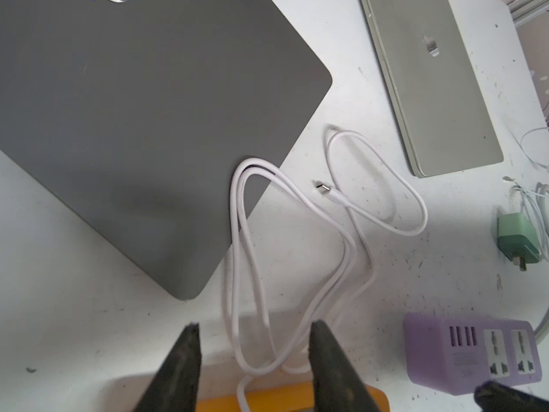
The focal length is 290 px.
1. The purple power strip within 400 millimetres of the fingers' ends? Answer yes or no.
Yes
